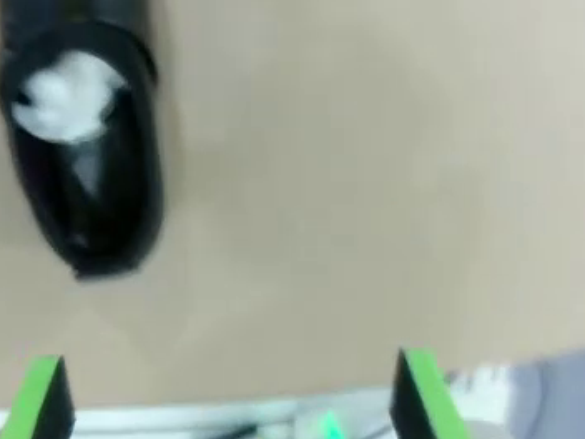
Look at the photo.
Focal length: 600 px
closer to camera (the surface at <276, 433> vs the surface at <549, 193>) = the surface at <549, 193>
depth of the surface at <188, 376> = 40.1 cm
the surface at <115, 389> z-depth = 39.4 cm
